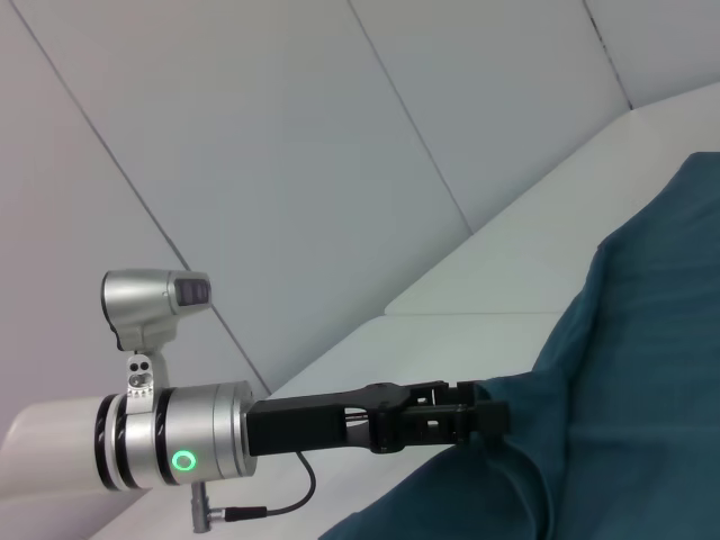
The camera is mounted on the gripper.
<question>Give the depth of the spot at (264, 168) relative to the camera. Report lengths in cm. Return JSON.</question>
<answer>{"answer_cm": 89.3}</answer>
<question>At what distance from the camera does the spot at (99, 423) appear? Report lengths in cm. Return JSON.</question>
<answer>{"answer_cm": 40.0}</answer>
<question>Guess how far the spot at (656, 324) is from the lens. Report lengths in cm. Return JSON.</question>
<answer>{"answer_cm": 50.5}</answer>
